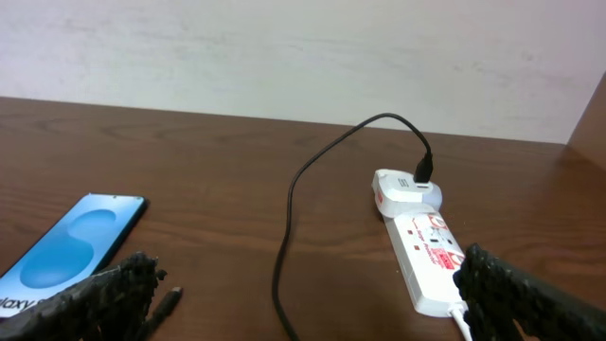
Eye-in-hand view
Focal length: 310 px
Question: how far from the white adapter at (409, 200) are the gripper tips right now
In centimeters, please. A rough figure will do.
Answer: ~28 centimeters

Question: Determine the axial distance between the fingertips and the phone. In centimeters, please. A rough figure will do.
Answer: ~15 centimeters

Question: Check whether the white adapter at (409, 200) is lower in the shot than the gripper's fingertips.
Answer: no

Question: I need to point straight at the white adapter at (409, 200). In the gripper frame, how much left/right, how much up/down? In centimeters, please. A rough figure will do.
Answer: 12 centimeters to the right, 10 centimeters down

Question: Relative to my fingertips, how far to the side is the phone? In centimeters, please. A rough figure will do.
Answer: 21 centimeters to the left

